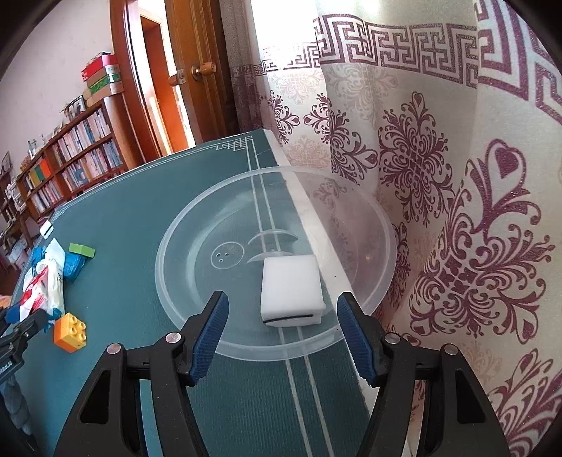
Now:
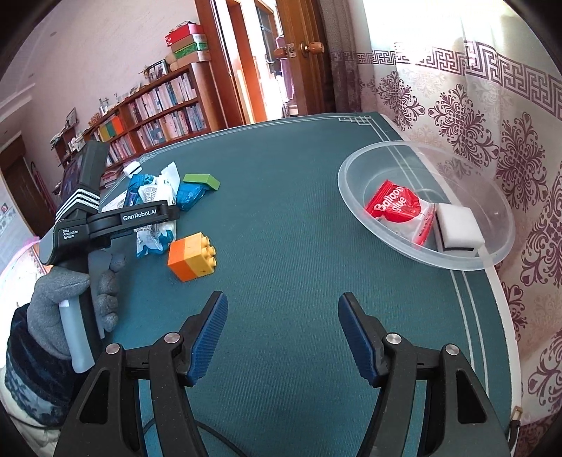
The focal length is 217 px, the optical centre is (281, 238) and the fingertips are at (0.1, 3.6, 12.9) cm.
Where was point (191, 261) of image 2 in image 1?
[66, 339]
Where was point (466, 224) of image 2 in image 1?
[301, 283]
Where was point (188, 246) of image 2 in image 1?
[62, 326]
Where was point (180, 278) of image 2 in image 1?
[67, 350]
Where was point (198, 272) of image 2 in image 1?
[75, 345]
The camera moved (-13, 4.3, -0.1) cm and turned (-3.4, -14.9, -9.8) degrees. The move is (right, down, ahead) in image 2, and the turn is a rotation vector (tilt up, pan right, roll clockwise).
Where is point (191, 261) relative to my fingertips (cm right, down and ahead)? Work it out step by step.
Same point in image 1: (66, 339)
Lens distortion: too large to triangulate
Estimated depth ≈ 19.5 cm
Right of the camera ≈ -8.6 cm
Down from the camera ≈ 2.2 cm
Offset = (right, down, depth) - fingertips = (-8.6, 2.2, 19.5) - (0.1, 3.6, 12.9) = (-8.7, -1.4, 6.6) cm
Between the fingers? no
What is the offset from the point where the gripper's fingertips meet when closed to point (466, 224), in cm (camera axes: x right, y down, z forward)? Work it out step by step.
Same point in image 1: (301, 283)
Lens distortion: too large to triangulate
Estimated depth ≈ 14.9 cm
Right of the camera ≈ 17.6 cm
Down from the camera ≈ -1.3 cm
Offset = (right, down, depth) - fingertips = (17.6, -1.3, 14.9) - (0.1, 3.6, 12.9) = (17.5, -4.9, 2.0) cm
Between the fingers? no
